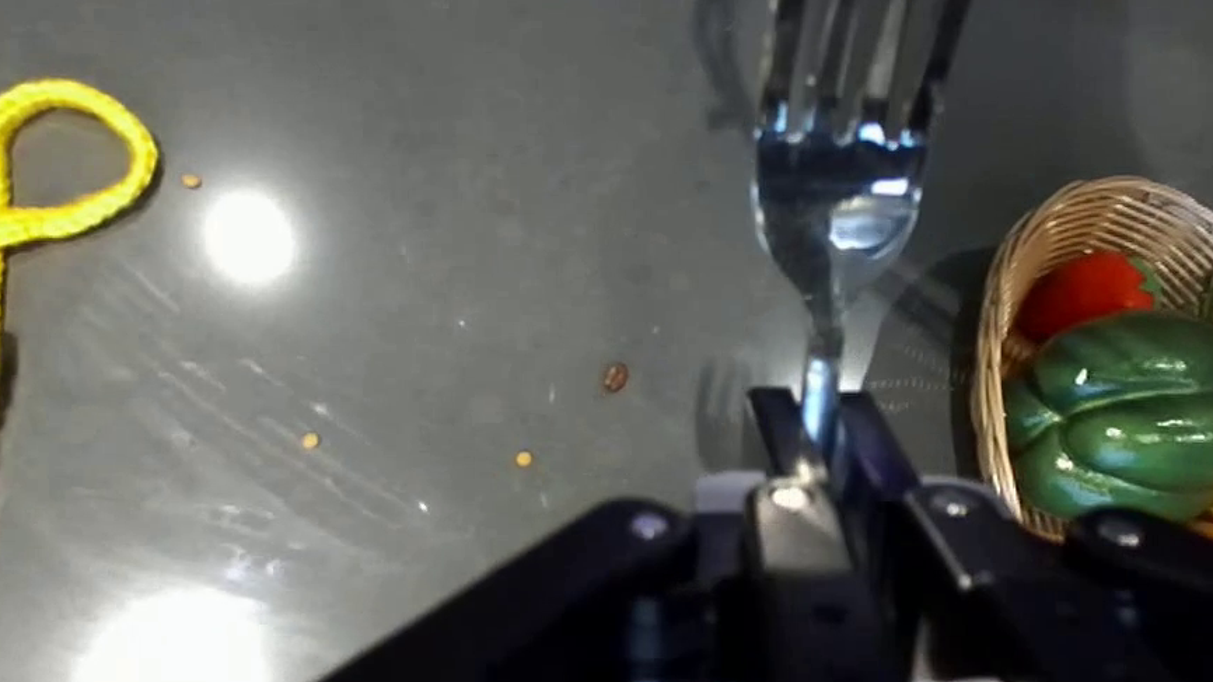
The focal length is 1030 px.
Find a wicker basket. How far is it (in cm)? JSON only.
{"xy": [1126, 213], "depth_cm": 44.1}
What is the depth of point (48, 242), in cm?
37.4
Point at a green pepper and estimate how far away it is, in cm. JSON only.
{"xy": [1139, 420], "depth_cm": 36.6}
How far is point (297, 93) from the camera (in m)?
0.413
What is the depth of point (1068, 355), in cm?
37.2
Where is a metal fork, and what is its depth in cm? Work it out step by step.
Location: (839, 150)
Endpoints: (758, 118), (925, 160)
Size in pixels = √((925 − 758)² + (160 − 118)²) = 172 px
Physical size ≈ 2.6 cm
Depth = focal length × physical size / size in pixels = 1030 × 2.6 / 172 = 15.6 cm
